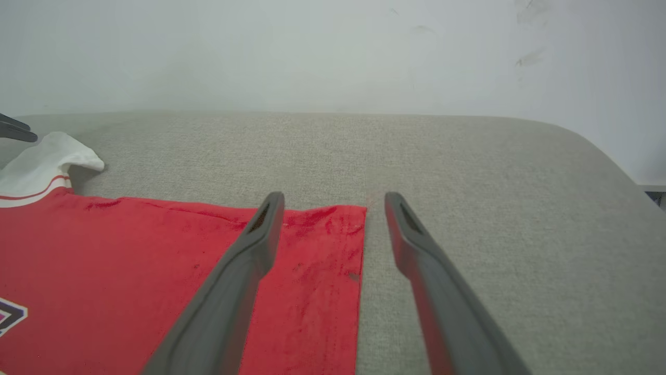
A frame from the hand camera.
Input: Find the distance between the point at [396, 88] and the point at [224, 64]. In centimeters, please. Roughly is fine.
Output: 35 cm
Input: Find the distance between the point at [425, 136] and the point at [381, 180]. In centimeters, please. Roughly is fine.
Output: 10 cm
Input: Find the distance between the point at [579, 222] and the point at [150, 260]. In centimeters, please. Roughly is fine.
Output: 34 cm
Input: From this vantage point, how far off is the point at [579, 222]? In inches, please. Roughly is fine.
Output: 8 in
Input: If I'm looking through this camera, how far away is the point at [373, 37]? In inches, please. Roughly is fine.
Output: 18 in
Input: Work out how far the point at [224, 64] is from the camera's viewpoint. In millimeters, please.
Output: 505 mm
